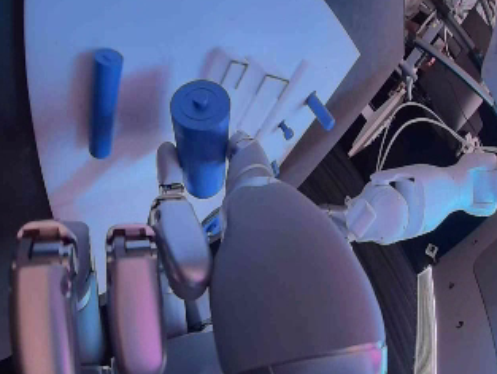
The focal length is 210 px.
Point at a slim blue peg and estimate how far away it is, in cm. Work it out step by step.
Pixel: (105, 102)
Opposite edges: (102, 158), (108, 49)
Size in pixels = √((108 - 102)² + (158 - 49)²) = 109 px
True size ≈ 5.0 cm
Distance = focal length × true size / size in pixels = 210 × 5.0 / 109 = 9.6 cm
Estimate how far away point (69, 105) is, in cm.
9.1
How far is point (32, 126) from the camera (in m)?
0.087
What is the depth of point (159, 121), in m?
0.144
